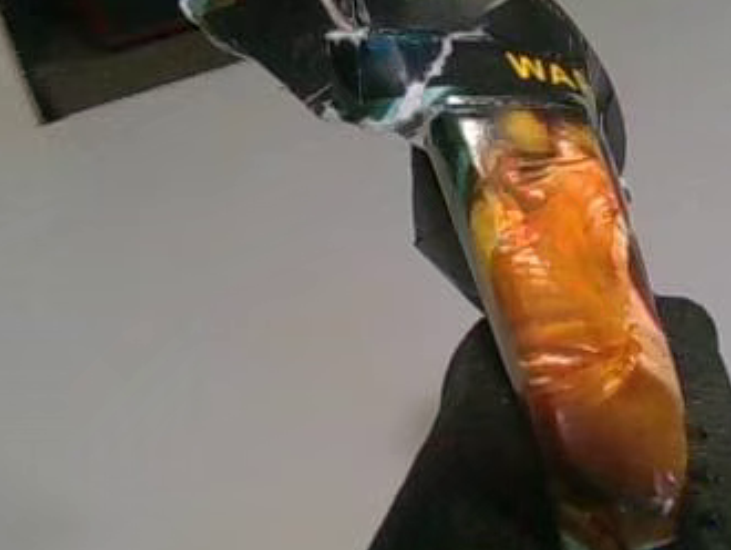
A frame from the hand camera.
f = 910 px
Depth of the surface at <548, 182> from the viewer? 7.1 centimetres
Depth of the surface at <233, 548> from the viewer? 22.2 centimetres
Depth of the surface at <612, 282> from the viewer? 6.6 centimetres
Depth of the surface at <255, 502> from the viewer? 23.4 centimetres
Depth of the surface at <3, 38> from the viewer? 85.5 centimetres
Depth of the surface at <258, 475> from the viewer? 24.2 centimetres
